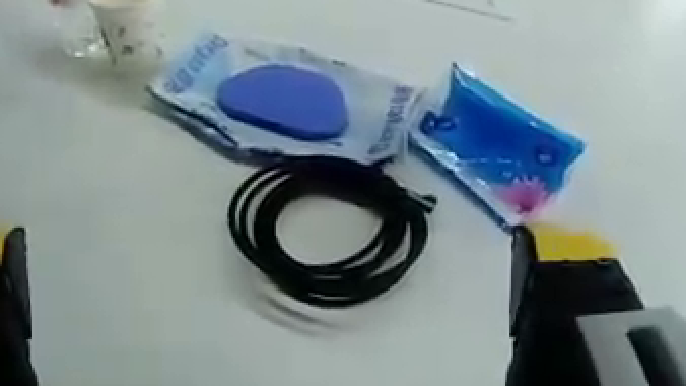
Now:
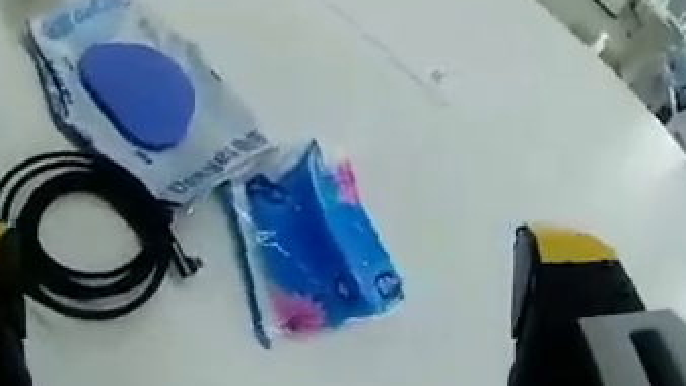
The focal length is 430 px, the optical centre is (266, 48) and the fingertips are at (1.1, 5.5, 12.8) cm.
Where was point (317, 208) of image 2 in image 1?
[489, 108]
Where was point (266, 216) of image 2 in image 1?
[450, 141]
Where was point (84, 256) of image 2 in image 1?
[336, 249]
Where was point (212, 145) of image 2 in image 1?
[375, 111]
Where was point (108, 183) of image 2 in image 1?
[316, 179]
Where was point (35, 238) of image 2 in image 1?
[282, 253]
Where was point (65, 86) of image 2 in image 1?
[220, 123]
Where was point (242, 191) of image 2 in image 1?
[420, 134]
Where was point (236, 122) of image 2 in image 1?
[381, 87]
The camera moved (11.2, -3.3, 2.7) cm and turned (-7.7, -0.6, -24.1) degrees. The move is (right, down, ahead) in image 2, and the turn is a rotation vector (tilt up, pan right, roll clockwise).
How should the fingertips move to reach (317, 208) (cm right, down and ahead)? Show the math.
Match in image 1: (489, 108)
Lens distortion: too large to triangulate
Depth by eye ~ 26.7 cm
Right of the camera ~ 3.4 cm
Down from the camera ~ 10.5 cm
From the fingertips = (right, down, depth) - fingertips = (3.4, 10.5, 26.7) - (1.1, 5.5, 12.8) = (2.3, 5.0, 13.9) cm
Would closing now pinch that exact spot? no
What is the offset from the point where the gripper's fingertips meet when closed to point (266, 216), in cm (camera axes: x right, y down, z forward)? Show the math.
Match in image 1: (450, 141)
Lens distortion: too large to triangulate
Depth by eye ~ 28.3 cm
Right of the camera ~ 0.0 cm
Down from the camera ~ 11.7 cm
From the fingertips = (right, down, depth) - fingertips = (0.0, 11.7, 28.3) - (1.1, 5.5, 12.8) = (-1.1, 6.2, 15.5) cm
Would closing now pinch that exact spot? no
